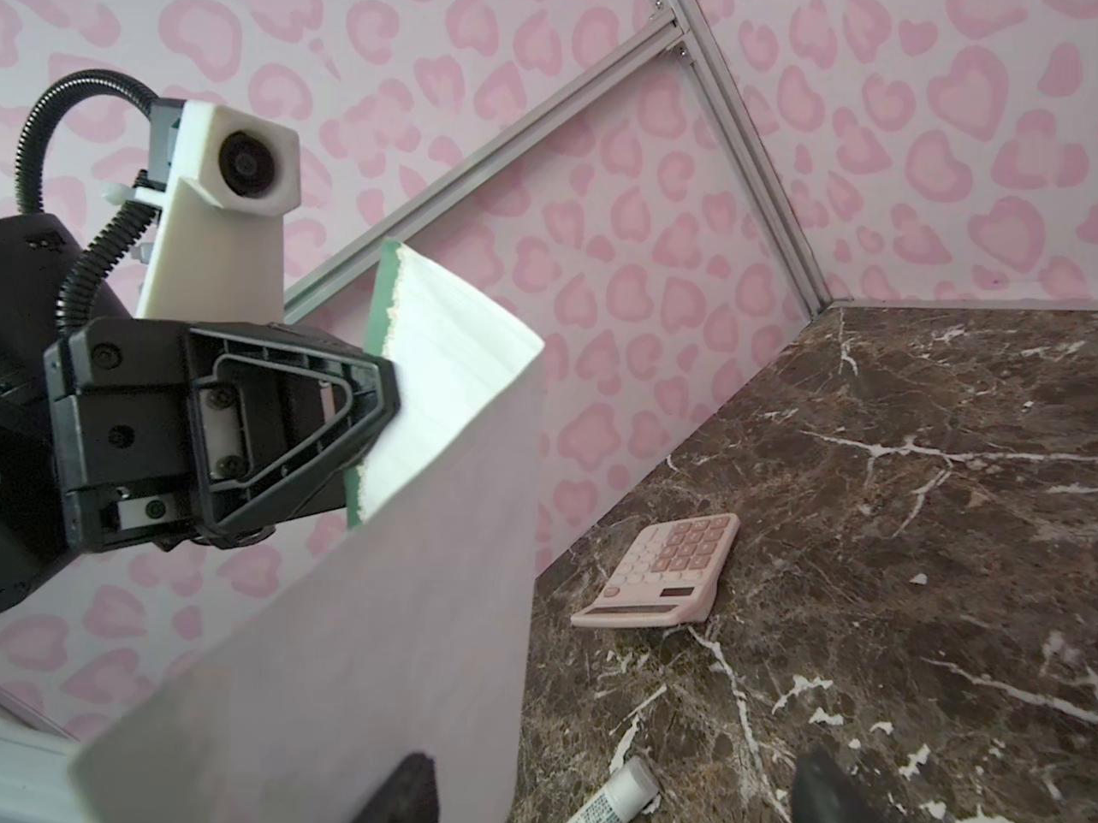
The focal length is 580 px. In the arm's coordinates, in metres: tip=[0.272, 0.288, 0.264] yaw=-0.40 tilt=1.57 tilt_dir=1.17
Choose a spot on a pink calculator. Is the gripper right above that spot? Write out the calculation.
Pink calculator: pixel (662, 585)
Going straight down, the gripper lands: below the picture
Offset right in the picture ≈ -0.105 m
Offset up in the picture ≈ 0.323 m
Picture right, in the arm's axes = (cos(yaw), sin(yaw)) = (cos(-0.40), sin(-0.40)) = (0.921, -0.389)
Picture up, in the arm's axes = (-sin(yaw), cos(yaw)) = (0.389, 0.921)
Move = offset right × picture right + offset up × picture up = -0.105 × (0.921, -0.389) + 0.323 × (0.389, 0.921) = (0.029, 0.338) m
Target = tip + move = (0.272, 0.288) + (0.029, 0.338) = (0.301, 0.626) m
Distance to move = √(0.029² + 0.338²) = 0.339 m
Lined up (within 0.02 m)? 0.339 ≥ 0.02, so no
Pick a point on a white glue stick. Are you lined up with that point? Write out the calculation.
White glue stick: pixel (628, 791)
Going straight down, the gripper lands: below the picture
Offset right in the picture ≈ -0.147 m
Offset up in the picture ≈ 0.167 m
Picture right, in the arm's axes = (cos(yaw), sin(yaw)) = (cos(-0.40), sin(-0.40)) = (0.921, -0.389)
Picture up, in the arm's axes = (-sin(yaw), cos(yaw)) = (0.389, 0.921)
Move = offset right × picture right + offset up × picture up = -0.147 × (0.921, -0.389) + 0.167 × (0.389, 0.921) = (-0.070, 0.211) m
Target = tip + move = (0.272, 0.288) + (-0.070, 0.211) = (0.202, 0.499) m
Distance to move = √((-0.070)² + 0.211²) = 0.222 m
Lined up (within 0.02 m)? 0.222 ≥ 0.02, so no
